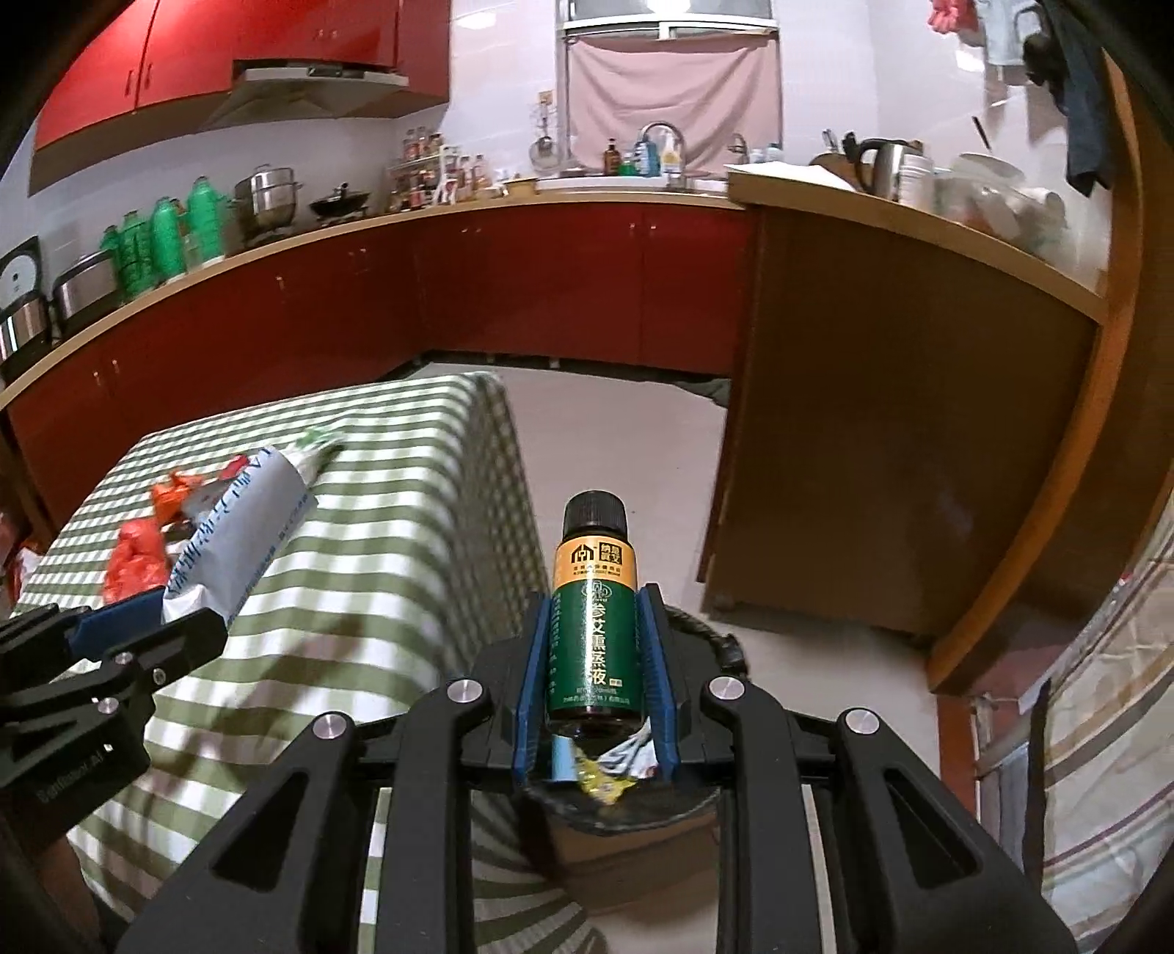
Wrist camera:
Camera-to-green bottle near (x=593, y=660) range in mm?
98 mm.
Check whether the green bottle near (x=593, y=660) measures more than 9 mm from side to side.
Yes.
